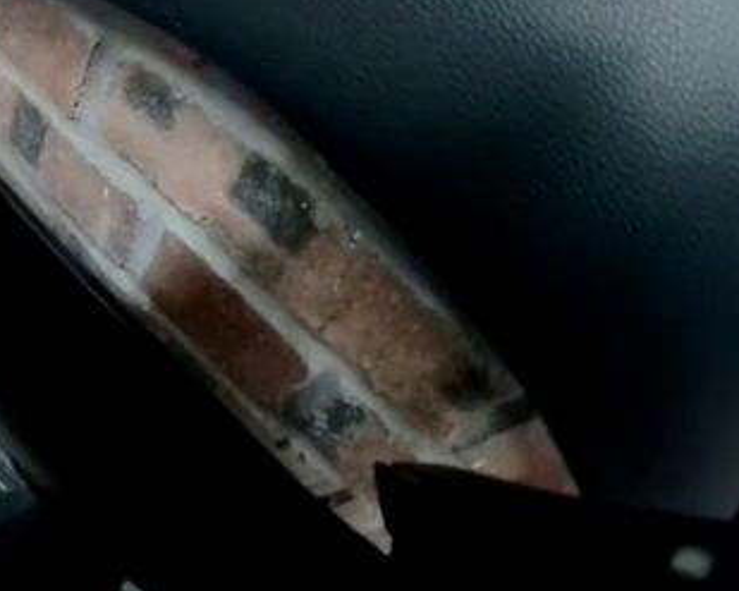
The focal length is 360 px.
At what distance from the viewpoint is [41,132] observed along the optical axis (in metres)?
0.140

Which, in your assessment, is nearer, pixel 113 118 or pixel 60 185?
pixel 113 118

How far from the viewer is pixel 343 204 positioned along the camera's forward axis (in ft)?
0.444

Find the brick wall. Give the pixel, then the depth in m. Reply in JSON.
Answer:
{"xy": [266, 257], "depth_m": 0.150}

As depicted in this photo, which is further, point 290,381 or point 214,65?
point 290,381

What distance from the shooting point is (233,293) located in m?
0.160

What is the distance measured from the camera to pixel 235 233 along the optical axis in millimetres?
147

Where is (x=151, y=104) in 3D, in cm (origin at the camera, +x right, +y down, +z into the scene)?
(-9.0, -8.7, 12.7)

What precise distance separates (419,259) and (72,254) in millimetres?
203

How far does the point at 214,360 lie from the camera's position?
0.181 meters

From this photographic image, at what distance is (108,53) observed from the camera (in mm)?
118

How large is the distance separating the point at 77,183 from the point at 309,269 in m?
0.143

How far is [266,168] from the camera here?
134mm

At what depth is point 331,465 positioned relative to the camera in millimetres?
196

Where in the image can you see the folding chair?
(434,89)

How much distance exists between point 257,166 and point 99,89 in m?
0.095

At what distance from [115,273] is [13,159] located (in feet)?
0.382

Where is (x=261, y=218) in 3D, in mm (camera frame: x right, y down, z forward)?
(-43, -32, 143)
